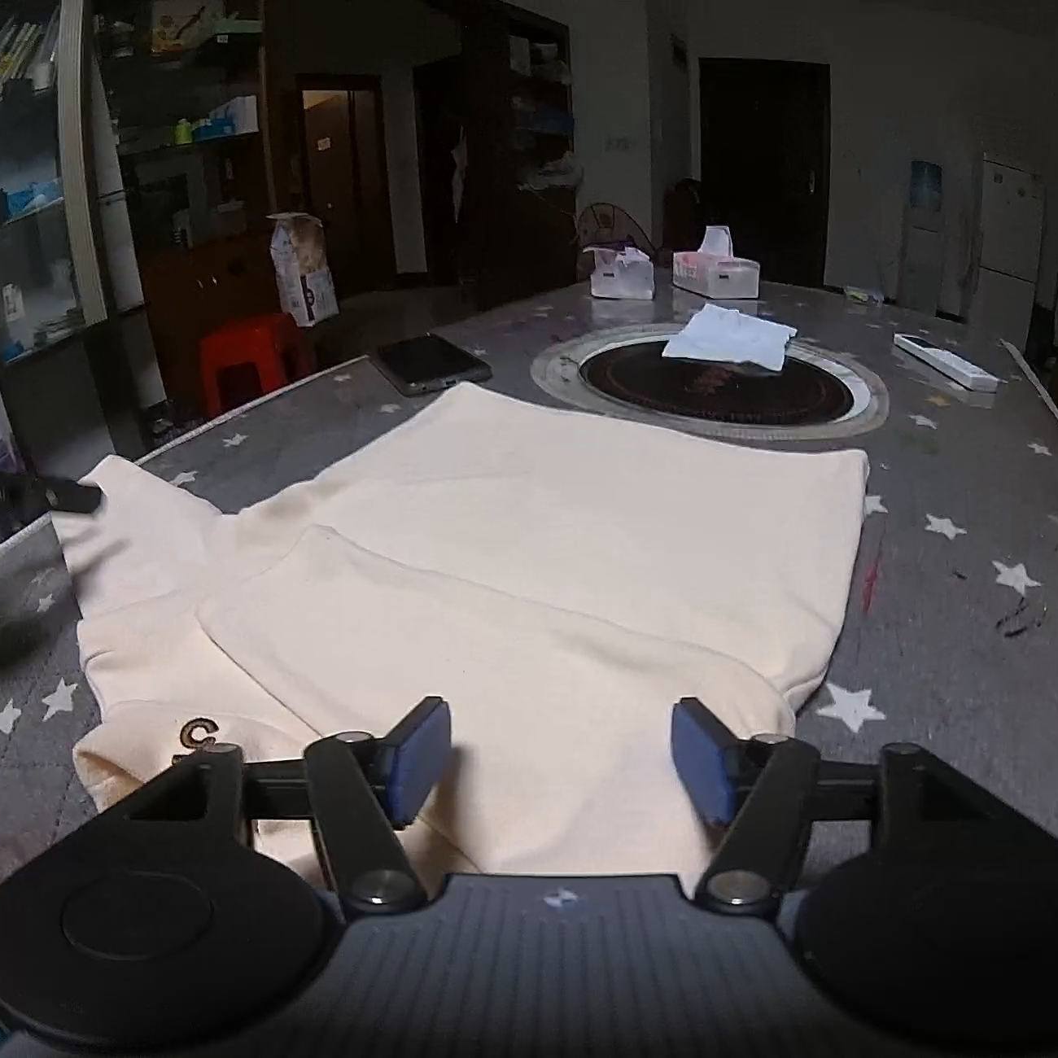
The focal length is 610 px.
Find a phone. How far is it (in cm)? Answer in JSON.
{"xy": [435, 365], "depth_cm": 50.7}
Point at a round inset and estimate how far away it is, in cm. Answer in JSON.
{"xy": [711, 391], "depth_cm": 46.7}
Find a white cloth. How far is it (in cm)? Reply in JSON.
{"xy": [729, 336], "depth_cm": 58.3}
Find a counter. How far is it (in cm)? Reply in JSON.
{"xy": [1008, 522], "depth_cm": 29.1}
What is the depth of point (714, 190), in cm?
402.8
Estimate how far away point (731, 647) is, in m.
0.210
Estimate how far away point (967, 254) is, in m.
3.248
